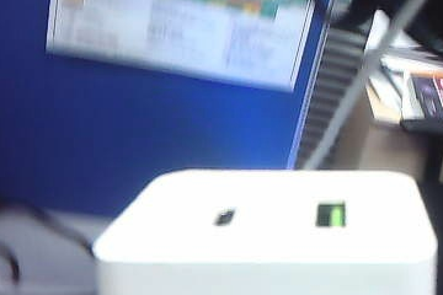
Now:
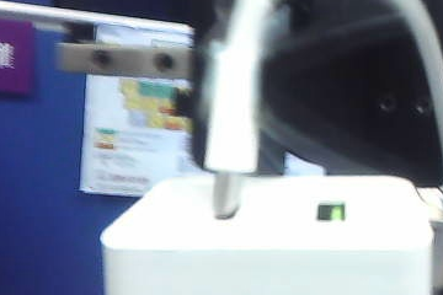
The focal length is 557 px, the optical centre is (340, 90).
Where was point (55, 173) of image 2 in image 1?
[20, 22]
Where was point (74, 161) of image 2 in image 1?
[41, 11]
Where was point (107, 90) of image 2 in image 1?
out of view
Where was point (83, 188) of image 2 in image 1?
[49, 41]
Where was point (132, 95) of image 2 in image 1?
out of view
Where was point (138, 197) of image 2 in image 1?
[107, 56]
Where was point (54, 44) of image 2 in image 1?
out of view
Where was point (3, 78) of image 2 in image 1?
out of view
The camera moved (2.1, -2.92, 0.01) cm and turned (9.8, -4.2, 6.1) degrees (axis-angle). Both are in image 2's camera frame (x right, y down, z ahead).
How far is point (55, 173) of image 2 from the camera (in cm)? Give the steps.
In image 1: (20, 22)
Lens distortion: small
Without the rotation = (20, 22) rotated by (-9.8, 4.2, -6.1) degrees = (72, 149)
Parallax in y = 149 - 173 = -24 px
Pixels from centre = 149 - 90 = 59 px
Depth = (focal length * move down - pixels from centre * move ahead) / parallax = (557 * (-2.92) - 59 * 0.01) / (-24) = (-1626.44 - 0.59) / (-24) = -1627.03 / (-24) = 67.8 cm
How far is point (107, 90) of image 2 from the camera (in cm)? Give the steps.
In image 1: out of view, so can't triangulate
Estimated depth ~ 66.7 cm
